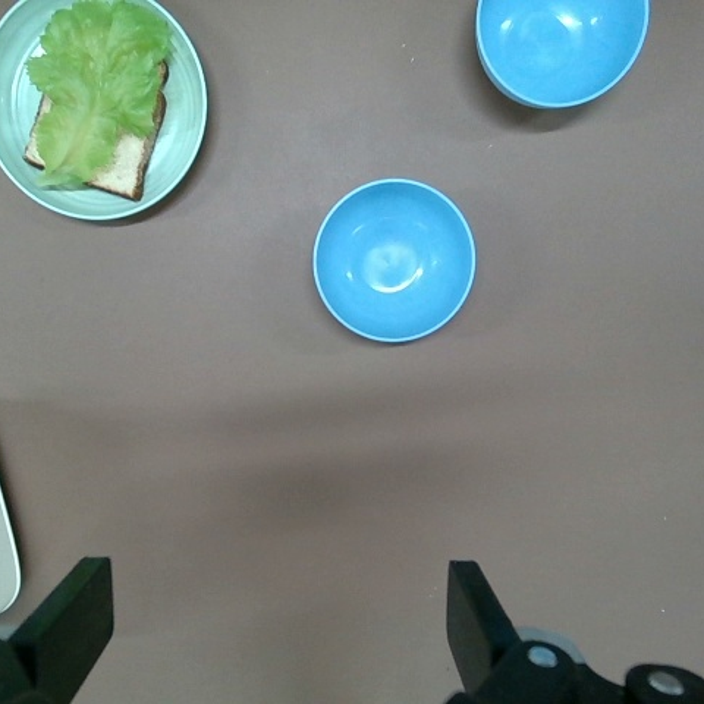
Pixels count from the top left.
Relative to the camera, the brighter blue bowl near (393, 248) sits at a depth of 50.8 cm.
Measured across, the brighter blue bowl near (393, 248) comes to 13.6 cm.
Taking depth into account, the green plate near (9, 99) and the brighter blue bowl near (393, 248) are 36.7 cm apart.
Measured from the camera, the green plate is 50.2 cm away.
